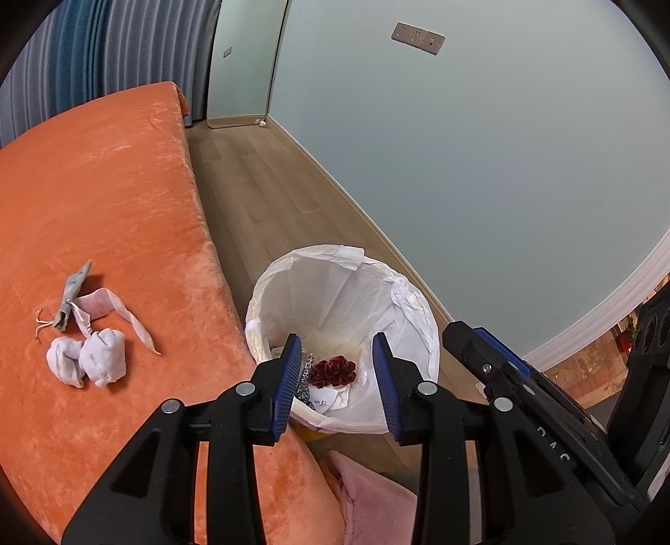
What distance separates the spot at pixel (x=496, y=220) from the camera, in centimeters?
71.2 cm
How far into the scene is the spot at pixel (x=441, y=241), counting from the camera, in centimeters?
91.4 cm
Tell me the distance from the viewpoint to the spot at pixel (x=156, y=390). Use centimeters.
20.5 cm
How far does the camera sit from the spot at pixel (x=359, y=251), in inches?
15.0 in
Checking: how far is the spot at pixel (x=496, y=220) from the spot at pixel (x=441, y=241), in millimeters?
242 mm
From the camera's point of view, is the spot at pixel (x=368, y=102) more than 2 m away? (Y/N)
N
